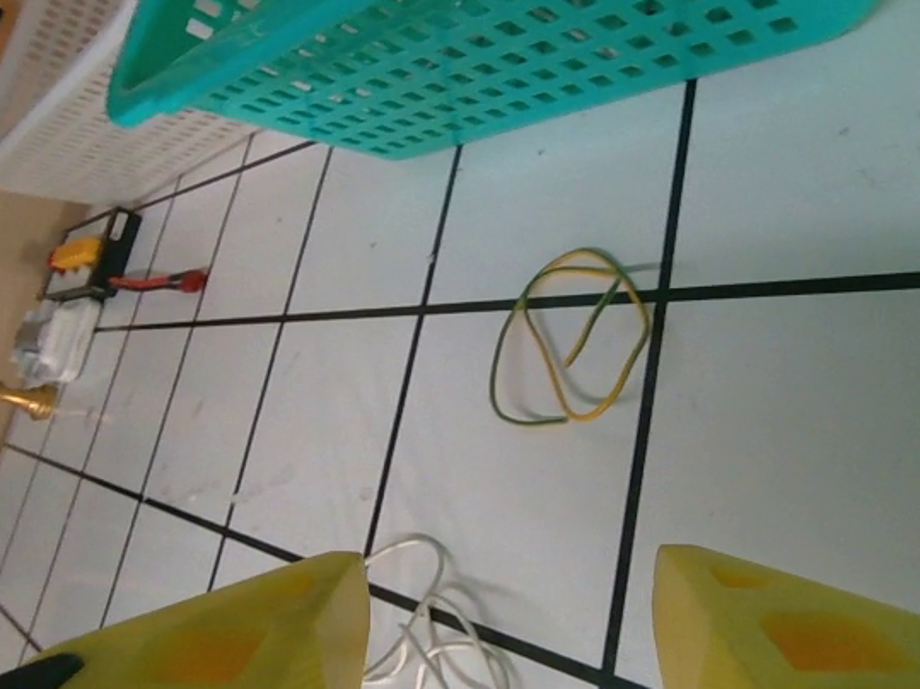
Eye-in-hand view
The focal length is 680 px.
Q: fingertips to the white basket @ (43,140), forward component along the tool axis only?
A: ~31.4 cm
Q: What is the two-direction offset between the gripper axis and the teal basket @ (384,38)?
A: left: 3.1 cm; up: 6.4 cm
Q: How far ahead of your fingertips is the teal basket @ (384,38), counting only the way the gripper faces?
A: ~12.3 cm
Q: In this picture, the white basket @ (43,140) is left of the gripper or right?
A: left
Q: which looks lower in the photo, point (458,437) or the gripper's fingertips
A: the gripper's fingertips
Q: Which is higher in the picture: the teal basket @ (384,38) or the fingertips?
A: the teal basket @ (384,38)
